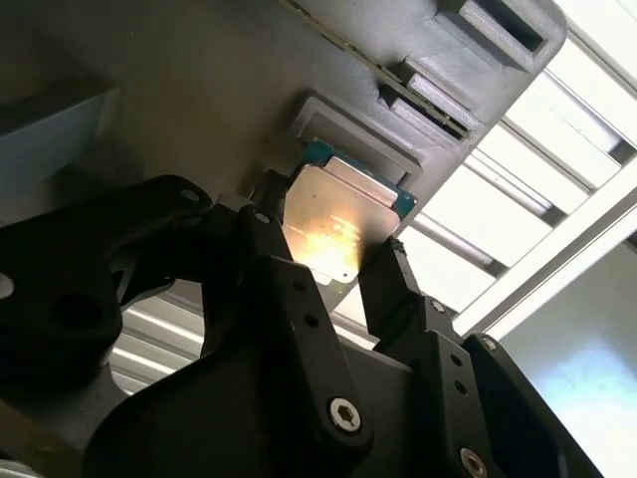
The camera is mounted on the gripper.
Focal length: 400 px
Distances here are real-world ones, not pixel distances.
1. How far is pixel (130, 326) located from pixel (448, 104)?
Estimated: 217 mm.
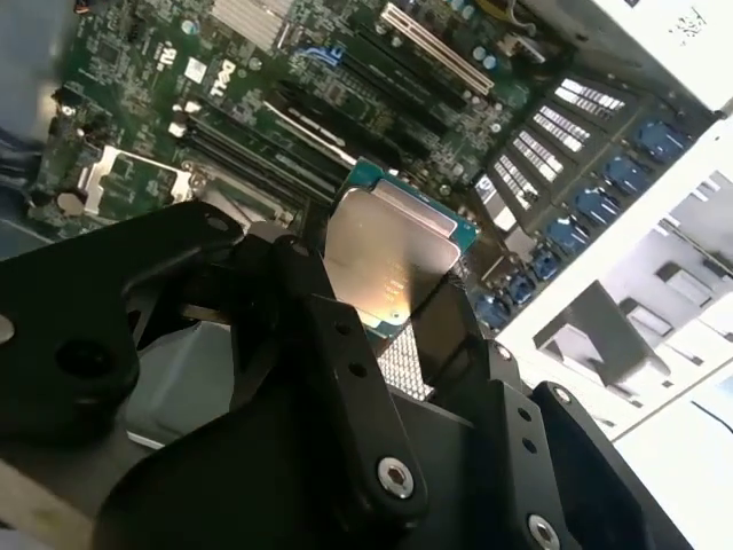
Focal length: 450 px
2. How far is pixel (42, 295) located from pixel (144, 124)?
Estimated: 308 mm.
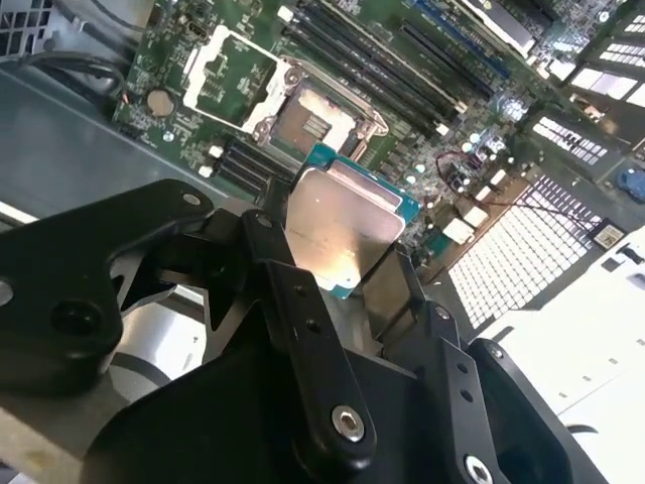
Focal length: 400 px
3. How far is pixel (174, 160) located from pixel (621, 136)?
Estimated: 324 mm.
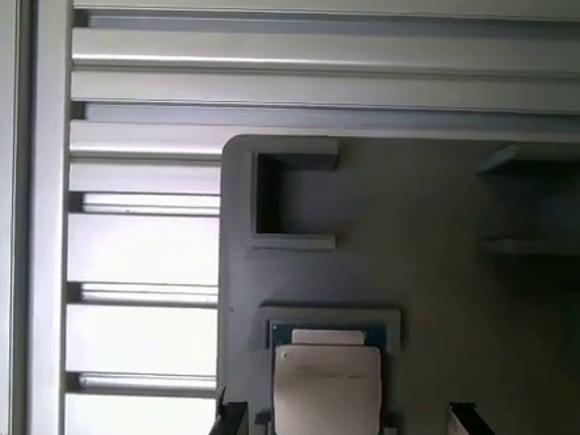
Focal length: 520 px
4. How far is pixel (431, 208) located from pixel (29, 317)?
Estimated: 182 mm.
